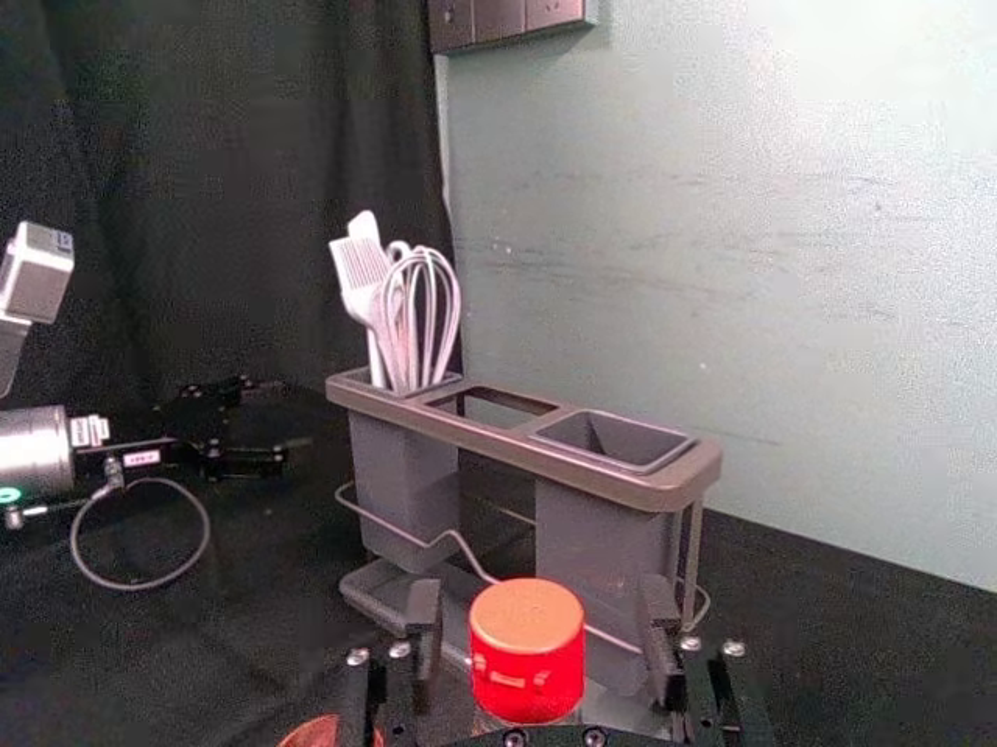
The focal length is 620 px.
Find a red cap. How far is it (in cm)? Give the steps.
Position in the image: (525, 645)
Opposite edges: (471, 651), (584, 651)
Size in the image = 584 - 471 = 113 px
Actual size ≈ 2.8 cm
Distance = focal length · actual size / size in the image = 620 · 2.8 / 113 = 15.4 cm
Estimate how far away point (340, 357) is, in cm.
99.7
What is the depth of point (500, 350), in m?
1.024
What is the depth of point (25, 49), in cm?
64.8
